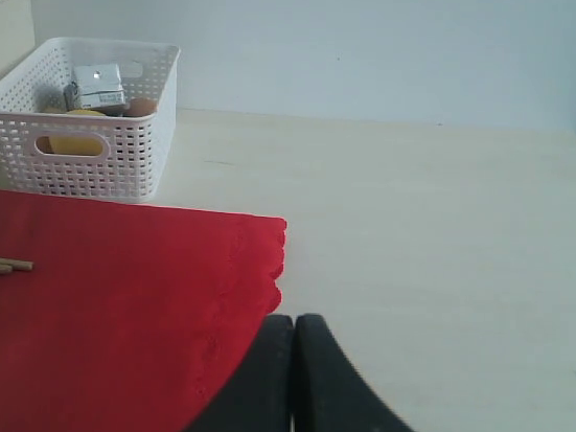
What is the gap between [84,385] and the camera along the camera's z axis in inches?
12.17

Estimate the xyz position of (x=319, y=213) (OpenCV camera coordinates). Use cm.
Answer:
(3.0, -0.2, 49.4)

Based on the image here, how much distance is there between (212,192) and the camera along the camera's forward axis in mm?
511

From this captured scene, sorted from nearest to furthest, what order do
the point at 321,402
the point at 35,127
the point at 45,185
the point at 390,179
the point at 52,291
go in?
the point at 321,402
the point at 52,291
the point at 35,127
the point at 45,185
the point at 390,179

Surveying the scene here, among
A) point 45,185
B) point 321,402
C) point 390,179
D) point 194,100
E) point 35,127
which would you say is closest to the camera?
point 321,402

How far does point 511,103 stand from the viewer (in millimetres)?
675

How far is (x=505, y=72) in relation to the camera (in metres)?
0.650

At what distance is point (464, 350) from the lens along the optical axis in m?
0.365

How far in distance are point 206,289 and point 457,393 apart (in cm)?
18.6

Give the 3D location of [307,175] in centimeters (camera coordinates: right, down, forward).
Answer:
(2.1, -4.4, 55.5)

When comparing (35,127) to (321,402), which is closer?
(321,402)

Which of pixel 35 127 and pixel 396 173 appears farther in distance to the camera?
pixel 396 173

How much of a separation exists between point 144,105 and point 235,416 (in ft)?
1.809

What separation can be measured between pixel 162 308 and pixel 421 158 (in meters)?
0.371

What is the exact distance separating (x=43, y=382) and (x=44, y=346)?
0.090ft

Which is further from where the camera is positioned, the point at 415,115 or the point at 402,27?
the point at 415,115

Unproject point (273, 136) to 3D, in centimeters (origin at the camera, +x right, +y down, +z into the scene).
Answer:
(-1.8, -9.7, 62.9)

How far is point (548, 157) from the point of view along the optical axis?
0.635m

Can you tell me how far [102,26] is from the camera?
0.619m

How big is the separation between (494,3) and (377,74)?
0.153 meters

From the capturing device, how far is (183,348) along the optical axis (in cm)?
33.6

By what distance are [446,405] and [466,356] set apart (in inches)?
1.86

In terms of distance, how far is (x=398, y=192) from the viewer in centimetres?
53.8
